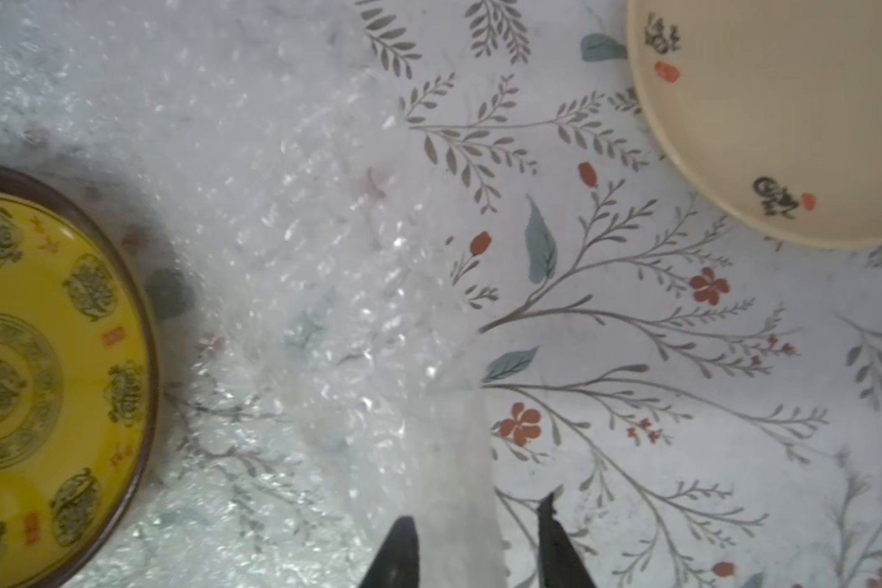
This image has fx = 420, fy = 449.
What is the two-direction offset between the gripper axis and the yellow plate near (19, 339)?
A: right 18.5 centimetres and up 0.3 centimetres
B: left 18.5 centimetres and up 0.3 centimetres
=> B
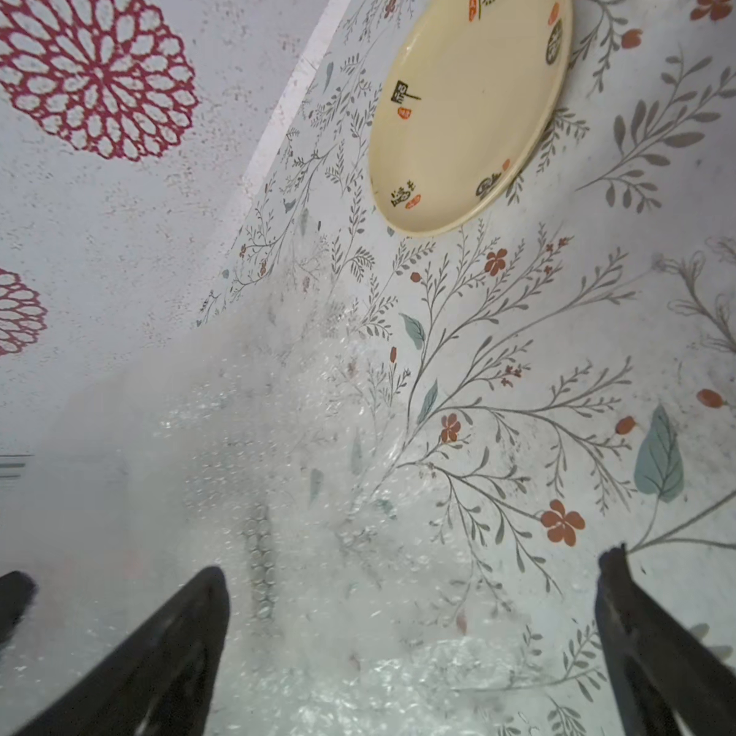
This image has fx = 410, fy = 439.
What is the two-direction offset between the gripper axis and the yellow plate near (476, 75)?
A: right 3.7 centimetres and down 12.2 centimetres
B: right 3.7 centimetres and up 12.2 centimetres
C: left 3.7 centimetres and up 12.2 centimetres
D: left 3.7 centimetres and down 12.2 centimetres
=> B
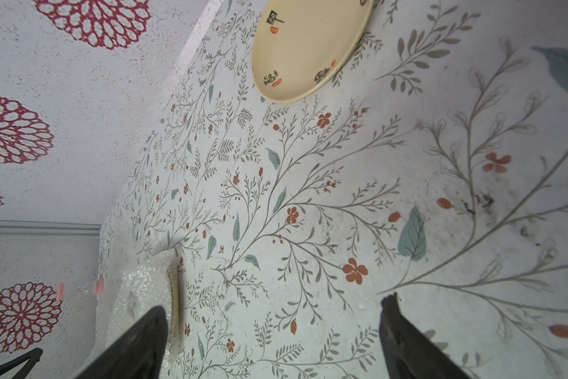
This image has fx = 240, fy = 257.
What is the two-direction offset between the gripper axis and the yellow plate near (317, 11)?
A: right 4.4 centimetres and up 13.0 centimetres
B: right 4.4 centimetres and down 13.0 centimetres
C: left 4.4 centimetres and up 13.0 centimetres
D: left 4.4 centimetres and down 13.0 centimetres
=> A
